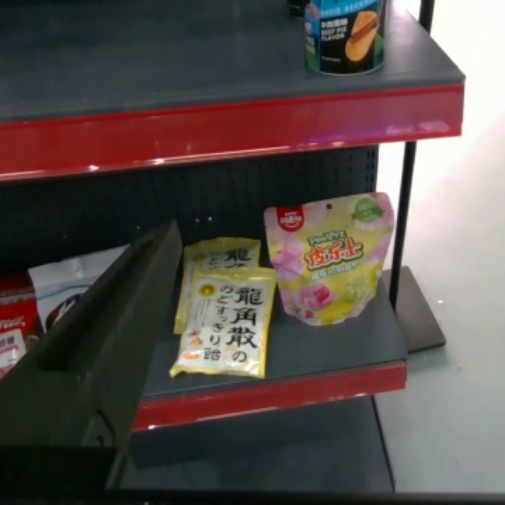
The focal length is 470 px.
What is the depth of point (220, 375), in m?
0.655
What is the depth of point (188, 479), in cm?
95.8
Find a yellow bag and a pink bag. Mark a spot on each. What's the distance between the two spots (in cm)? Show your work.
Yellow bag: at (229, 323), depth ≈ 69.7 cm
Pink bag: at (328, 260), depth ≈ 64.5 cm
Difference across the image ≈ 17.7 cm
Depth difference = 69.7 − 64.5 = 5.2 cm
Total distance = √(difference across the image² + depth difference²) = √(17.7² + 5.2²) = 18.4 cm
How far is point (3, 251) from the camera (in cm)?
78.7
